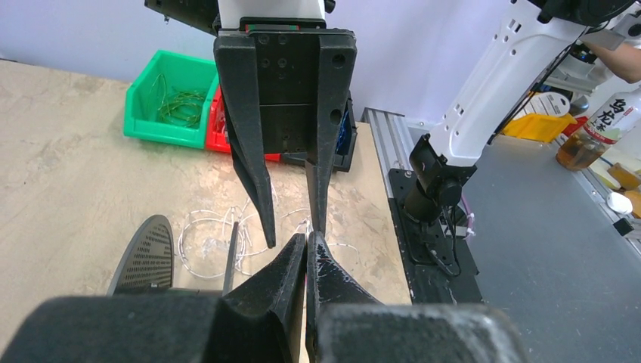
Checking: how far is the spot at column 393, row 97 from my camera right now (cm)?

73.7

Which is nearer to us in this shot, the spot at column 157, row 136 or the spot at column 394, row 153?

spot at column 157, row 136

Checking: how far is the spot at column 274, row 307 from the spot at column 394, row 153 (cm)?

62.6

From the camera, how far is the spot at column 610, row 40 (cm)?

66.2

